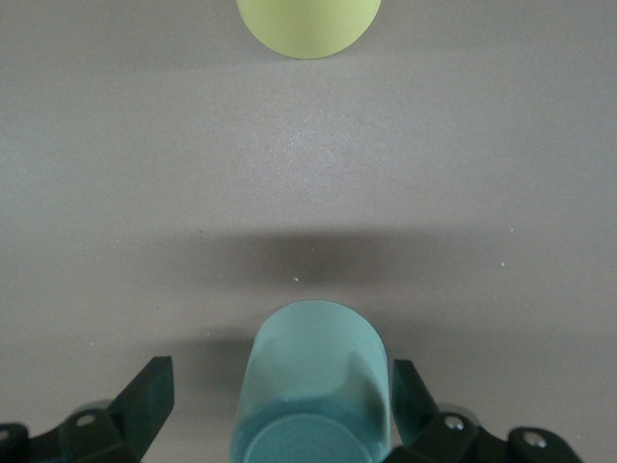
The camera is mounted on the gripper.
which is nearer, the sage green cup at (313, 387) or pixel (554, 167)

the sage green cup at (313, 387)

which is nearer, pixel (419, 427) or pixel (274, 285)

pixel (419, 427)

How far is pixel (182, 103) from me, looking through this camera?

about 19.7 cm

